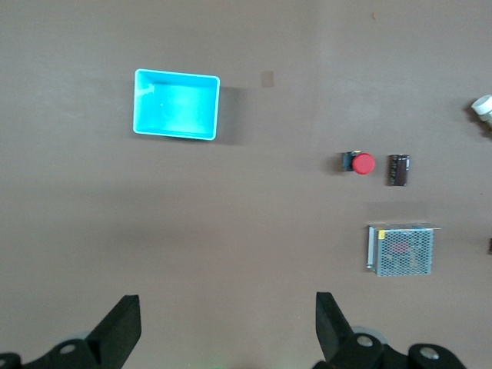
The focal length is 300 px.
Q1. How broad is the red button?
[A] 3.4 in [B] 1.6 in
A1. B

Q2. How far into the scene is the red button, counting from the camera?
[A] 51.9 in [B] 20.6 in [C] 82.4 in [D] 32.7 in
A2. B

